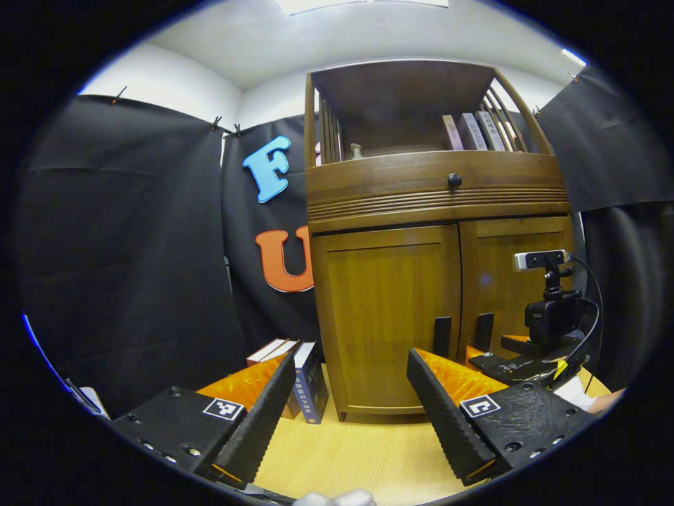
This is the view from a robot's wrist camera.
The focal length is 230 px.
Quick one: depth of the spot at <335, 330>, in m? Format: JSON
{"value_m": 0.409}
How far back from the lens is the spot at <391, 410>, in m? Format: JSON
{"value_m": 0.392}
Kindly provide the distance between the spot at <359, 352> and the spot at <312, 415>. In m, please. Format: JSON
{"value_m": 0.288}
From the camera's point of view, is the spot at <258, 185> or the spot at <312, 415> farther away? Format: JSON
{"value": "spot at <258, 185>"}
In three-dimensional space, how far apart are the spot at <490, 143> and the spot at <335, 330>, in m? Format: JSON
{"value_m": 0.712}
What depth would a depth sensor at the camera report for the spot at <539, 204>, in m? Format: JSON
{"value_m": 0.280}
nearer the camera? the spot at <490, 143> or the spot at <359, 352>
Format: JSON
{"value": "spot at <359, 352>"}
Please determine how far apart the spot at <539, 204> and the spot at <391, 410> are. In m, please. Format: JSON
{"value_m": 0.592}
